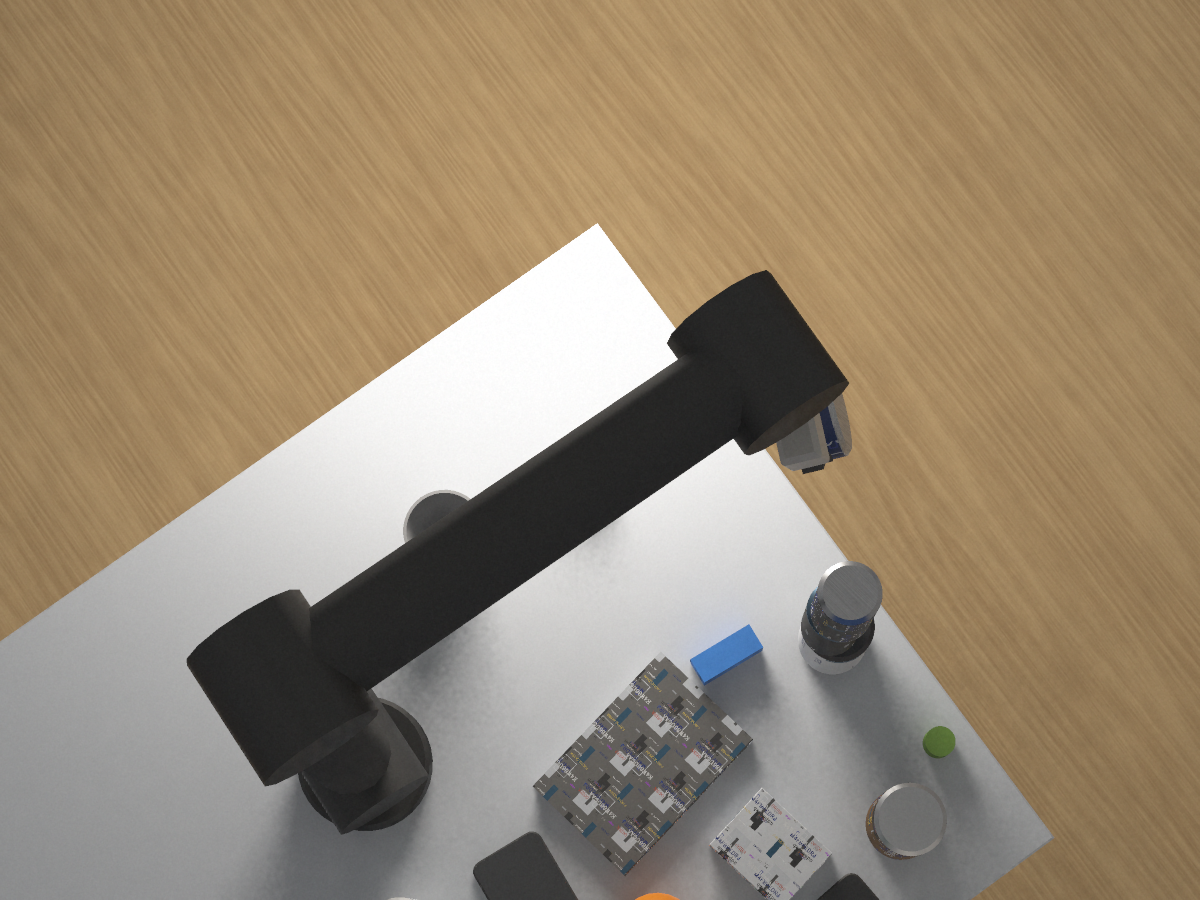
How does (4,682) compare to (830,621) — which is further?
(4,682)

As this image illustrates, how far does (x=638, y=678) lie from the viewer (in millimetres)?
2441

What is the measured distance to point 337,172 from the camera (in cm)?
337.8

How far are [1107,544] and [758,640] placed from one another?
0.958m

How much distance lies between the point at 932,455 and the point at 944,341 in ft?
0.497

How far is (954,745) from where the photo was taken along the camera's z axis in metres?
2.409

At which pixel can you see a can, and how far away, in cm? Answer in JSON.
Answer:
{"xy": [846, 601], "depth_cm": 207.5}

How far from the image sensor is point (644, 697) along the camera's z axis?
95.95 inches

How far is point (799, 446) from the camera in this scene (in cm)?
203.8

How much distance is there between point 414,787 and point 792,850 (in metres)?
0.360

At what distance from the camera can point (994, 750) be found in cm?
320.5

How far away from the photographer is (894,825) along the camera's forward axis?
7.561 ft

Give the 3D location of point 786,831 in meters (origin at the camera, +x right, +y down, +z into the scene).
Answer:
(0.176, 0.359, 2.400)

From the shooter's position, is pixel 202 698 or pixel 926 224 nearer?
pixel 202 698

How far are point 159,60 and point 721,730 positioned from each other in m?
1.448

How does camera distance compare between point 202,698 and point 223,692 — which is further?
point 202,698

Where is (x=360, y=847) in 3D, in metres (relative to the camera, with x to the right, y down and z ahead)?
(-0.229, 0.380, 2.439)

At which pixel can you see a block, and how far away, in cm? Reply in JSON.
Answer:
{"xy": [726, 654], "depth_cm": 242.9}

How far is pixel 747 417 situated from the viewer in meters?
1.900
